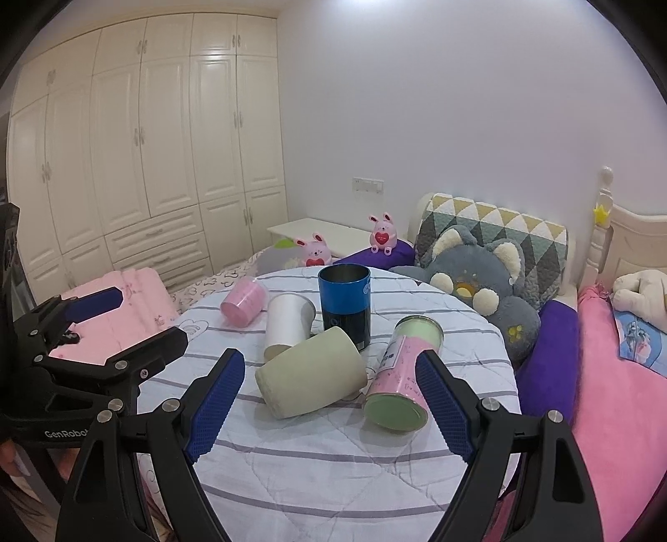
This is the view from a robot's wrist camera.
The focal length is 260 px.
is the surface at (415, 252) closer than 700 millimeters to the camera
No
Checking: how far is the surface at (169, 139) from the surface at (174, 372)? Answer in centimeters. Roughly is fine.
181 centimeters or so.
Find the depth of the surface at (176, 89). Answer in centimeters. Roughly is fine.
About 119 centimeters.
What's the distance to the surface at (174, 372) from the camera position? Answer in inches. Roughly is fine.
Depth: 12 inches.
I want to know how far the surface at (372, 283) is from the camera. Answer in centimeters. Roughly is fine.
Approximately 51 centimeters.
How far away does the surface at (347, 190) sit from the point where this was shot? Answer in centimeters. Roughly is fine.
Close to 161 centimeters.
